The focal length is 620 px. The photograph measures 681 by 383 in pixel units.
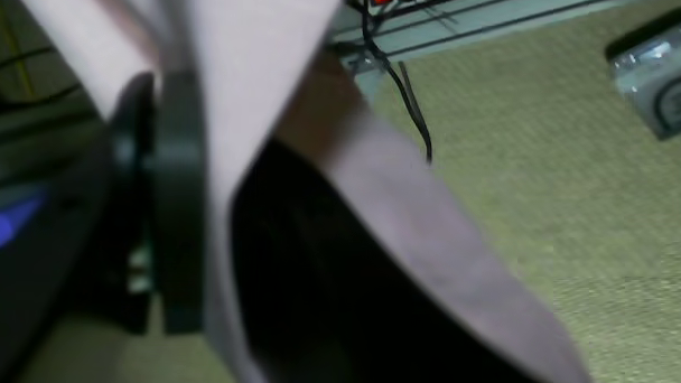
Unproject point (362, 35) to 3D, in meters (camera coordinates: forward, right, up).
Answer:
(0.810, 0.025, 0.203)

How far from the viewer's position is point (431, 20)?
79.2cm

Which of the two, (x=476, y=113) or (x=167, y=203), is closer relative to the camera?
(x=167, y=203)

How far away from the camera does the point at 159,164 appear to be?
0.089m

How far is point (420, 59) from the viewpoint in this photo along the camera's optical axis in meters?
0.854

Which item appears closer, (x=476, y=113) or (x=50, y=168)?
(x=50, y=168)

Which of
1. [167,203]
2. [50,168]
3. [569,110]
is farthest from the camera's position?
[569,110]

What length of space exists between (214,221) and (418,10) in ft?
2.428

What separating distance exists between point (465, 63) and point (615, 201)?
0.794 ft

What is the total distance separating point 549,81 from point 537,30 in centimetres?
6.3

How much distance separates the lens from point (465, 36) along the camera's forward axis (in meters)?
0.786

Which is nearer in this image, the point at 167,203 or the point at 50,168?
the point at 167,203

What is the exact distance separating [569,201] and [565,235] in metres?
0.046

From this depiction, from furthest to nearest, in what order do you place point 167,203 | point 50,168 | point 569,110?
1. point 569,110
2. point 50,168
3. point 167,203

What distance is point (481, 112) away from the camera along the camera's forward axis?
2.803 ft

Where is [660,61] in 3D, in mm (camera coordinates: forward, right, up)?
(766, 342, 147)

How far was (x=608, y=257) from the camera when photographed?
34.03 inches

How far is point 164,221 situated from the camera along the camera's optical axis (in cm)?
9.1

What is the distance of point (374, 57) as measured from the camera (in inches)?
32.16

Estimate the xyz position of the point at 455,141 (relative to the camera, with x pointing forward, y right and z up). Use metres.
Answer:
(0.874, 0.145, 0.069)

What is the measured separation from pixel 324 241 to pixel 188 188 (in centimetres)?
2.4

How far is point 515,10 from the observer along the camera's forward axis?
0.766 meters

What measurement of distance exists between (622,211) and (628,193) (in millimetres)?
23
